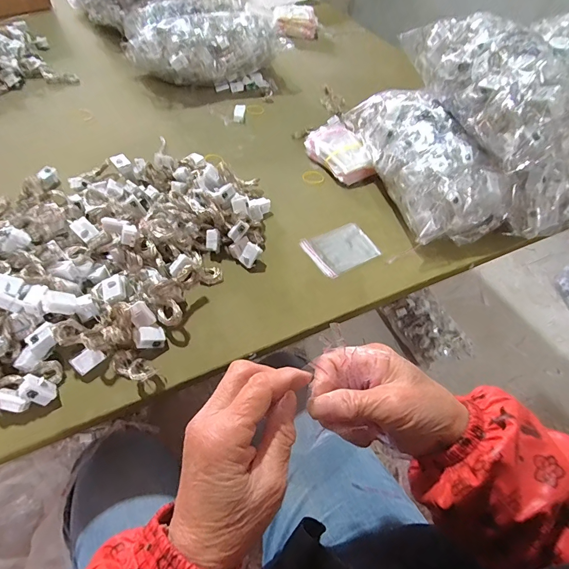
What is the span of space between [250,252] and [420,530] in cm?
33.4

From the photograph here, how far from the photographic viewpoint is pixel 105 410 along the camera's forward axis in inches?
13.25

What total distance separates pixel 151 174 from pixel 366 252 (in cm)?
31.6

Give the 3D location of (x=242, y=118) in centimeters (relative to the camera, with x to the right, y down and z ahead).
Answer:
(-7.7, -30.4, 68.7)

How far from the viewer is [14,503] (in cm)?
74.1

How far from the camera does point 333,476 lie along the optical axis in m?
0.39

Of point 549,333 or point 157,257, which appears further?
point 549,333

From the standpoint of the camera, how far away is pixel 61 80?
75.3cm

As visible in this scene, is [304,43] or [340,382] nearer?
[340,382]

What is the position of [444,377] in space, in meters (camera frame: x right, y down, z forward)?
(0.455, 0.264, 1.002)

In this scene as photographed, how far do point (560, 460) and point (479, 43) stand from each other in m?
0.48

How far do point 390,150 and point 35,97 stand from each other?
25.68 inches

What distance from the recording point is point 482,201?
466mm

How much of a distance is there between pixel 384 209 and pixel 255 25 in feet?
1.52

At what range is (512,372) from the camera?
995 millimetres

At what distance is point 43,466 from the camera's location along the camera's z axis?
30.67 inches

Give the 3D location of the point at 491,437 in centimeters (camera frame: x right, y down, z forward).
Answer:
(13.8, 10.2, 23.4)

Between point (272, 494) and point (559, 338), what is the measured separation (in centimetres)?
123.1

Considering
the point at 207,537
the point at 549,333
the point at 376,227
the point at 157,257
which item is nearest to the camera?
the point at 207,537

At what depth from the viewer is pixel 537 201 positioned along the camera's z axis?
1.562 feet

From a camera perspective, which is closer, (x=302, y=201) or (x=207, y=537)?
(x=207, y=537)

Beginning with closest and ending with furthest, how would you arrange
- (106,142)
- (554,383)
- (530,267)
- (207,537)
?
(207,537)
(106,142)
(554,383)
(530,267)

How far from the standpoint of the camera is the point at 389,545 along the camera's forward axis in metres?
0.31
